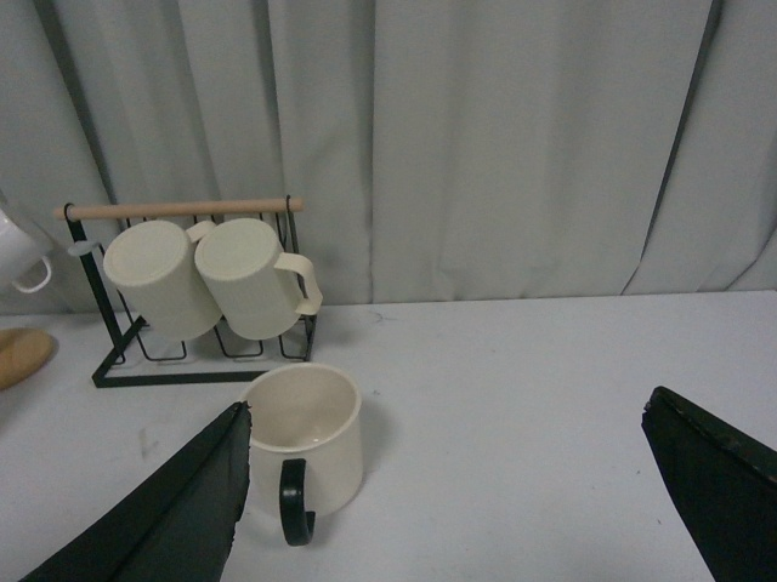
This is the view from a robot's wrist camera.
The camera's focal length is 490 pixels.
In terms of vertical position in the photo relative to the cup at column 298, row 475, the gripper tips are further up.
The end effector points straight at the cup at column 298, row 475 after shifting 6.5 cm to the left and 17.8 cm down.
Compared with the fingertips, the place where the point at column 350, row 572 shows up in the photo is lower.
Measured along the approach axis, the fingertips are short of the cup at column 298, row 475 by 12.9 cm.
